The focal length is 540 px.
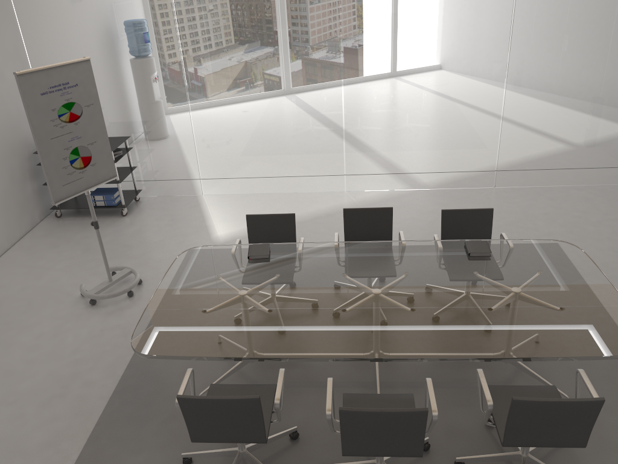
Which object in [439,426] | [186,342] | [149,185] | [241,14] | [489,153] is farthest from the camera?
[149,185]

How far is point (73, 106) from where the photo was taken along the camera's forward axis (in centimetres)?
436

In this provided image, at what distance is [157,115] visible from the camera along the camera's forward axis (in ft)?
21.7

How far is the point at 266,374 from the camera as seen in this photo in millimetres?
3945

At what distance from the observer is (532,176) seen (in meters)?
6.66

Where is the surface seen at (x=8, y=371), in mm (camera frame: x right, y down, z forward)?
(-2320, 1080, 4135)

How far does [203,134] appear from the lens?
670 centimetres

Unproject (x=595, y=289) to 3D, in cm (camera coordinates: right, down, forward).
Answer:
(184, 37, 343)

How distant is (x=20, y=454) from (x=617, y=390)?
13.0 ft

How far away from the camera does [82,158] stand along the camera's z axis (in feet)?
14.8

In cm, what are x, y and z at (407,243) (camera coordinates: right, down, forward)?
(76, 9, 411)

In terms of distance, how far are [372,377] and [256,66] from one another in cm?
400

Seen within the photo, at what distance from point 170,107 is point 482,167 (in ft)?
12.9

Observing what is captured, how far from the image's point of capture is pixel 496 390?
310 cm

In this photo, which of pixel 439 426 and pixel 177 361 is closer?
pixel 439 426

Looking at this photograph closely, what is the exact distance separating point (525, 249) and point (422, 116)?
291 centimetres

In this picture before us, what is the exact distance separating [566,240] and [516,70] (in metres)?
2.03

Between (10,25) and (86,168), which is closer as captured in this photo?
(86,168)

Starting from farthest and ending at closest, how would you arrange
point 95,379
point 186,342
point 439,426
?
point 95,379 → point 439,426 → point 186,342

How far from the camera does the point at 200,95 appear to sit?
647 centimetres

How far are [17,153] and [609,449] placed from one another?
636 cm

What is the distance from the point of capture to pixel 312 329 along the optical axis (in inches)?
127

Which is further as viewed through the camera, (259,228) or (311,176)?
(311,176)
